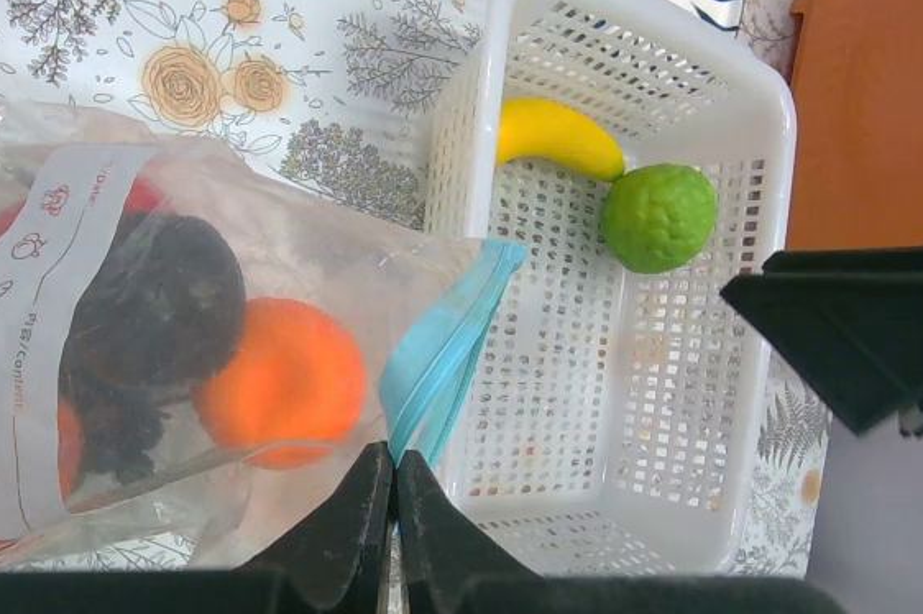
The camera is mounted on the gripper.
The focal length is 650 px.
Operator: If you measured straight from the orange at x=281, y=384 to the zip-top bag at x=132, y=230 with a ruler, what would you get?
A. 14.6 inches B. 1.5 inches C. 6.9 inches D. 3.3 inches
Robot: D.
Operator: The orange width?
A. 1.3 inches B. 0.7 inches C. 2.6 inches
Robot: C.
